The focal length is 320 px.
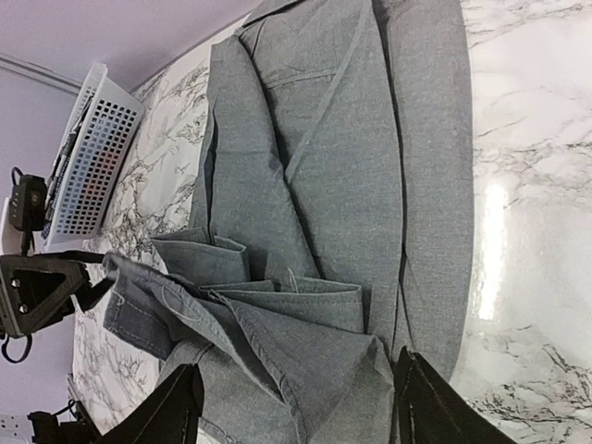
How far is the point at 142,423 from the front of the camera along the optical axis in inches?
2.36

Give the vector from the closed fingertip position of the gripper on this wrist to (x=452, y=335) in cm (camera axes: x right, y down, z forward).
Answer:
(8.9, 1.1, 5.8)

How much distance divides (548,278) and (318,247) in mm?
143

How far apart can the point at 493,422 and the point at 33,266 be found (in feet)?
1.064

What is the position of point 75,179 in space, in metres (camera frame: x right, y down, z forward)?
(-0.358, -0.067, 0.452)

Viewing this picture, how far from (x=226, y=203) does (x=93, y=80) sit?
0.569 metres

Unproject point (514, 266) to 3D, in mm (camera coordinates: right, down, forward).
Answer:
(120, 25, 138)

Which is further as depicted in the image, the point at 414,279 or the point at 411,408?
the point at 414,279

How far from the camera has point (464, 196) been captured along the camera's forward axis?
16.3 cm

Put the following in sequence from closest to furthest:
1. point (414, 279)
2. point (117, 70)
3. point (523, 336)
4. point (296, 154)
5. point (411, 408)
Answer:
point (411, 408)
point (523, 336)
point (414, 279)
point (296, 154)
point (117, 70)

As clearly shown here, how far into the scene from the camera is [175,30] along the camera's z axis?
428 mm

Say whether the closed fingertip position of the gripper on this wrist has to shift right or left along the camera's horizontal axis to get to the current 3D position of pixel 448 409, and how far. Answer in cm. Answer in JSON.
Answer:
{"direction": "right", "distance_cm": 3.7}

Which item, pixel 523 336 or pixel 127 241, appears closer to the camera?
pixel 523 336

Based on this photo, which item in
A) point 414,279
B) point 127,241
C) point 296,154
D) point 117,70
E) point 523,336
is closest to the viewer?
point 523,336

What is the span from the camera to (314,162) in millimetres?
216

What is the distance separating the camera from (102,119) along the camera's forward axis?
1.449ft

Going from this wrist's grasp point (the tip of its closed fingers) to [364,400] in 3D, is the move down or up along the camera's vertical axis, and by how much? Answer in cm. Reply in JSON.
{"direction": "down", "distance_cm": 5.4}

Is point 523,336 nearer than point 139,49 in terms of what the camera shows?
Yes

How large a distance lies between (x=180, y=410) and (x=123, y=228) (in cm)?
46.2

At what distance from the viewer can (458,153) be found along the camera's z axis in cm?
16.5

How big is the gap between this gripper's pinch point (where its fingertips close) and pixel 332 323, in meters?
0.081

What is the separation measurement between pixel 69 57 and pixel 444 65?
2.370 ft

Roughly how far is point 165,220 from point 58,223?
0.866ft

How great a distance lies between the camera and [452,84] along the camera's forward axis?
174 mm

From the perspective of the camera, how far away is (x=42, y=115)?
1.983 ft

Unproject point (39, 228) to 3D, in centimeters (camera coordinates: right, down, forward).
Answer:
(-25.3, 0.8, 25.5)

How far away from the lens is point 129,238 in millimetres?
444
